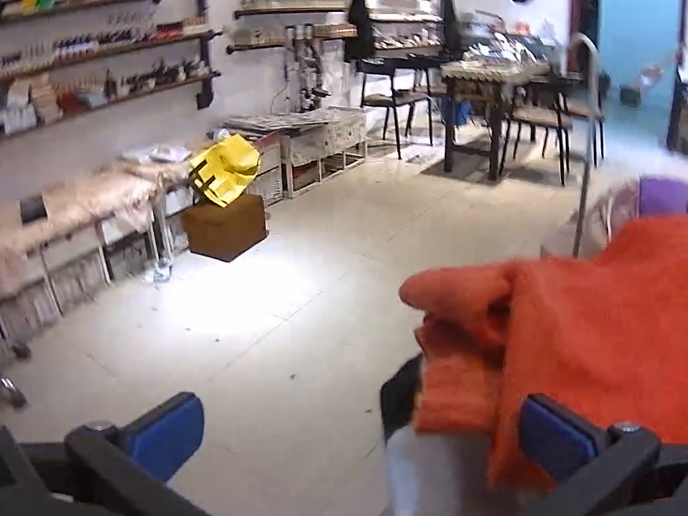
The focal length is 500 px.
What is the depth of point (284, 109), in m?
2.817
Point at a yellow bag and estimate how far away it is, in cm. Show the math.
Pixel: (224, 170)
Edges: (199, 193), (253, 144)
Apparent span = √((253 - 199)² + (193 - 144)²) = 73 px
Physical span ≈ 32.1 cm
Depth = focal length · physical span / apparent span = 500 · 32.1 / 73 = 219.9 cm
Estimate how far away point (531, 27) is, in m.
4.125
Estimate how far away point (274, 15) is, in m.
2.525
